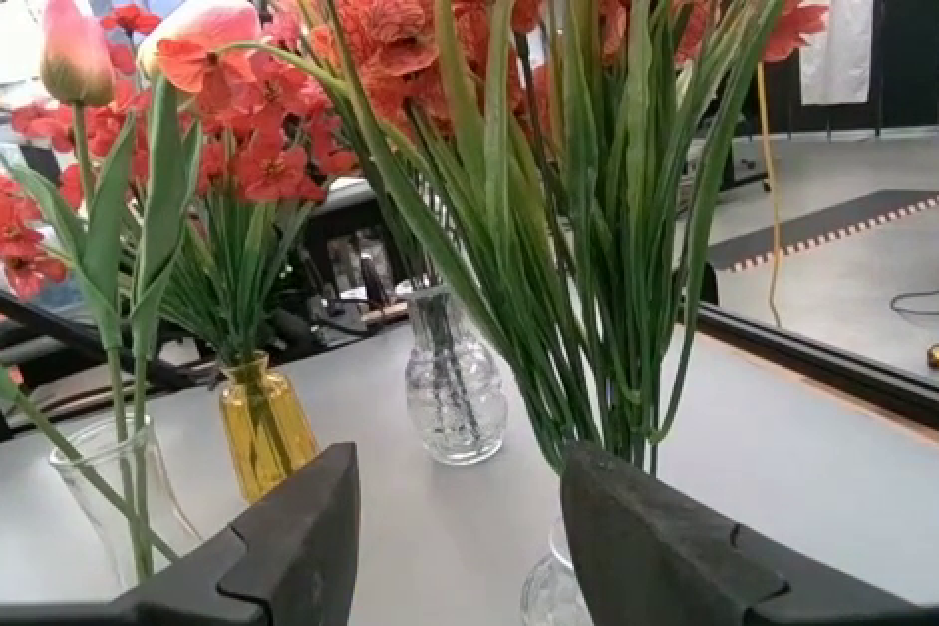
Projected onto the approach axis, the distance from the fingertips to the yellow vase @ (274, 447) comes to 32.8 cm.
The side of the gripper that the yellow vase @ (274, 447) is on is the left.
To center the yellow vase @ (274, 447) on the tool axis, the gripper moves 10.3 cm left and 17.1 cm down.
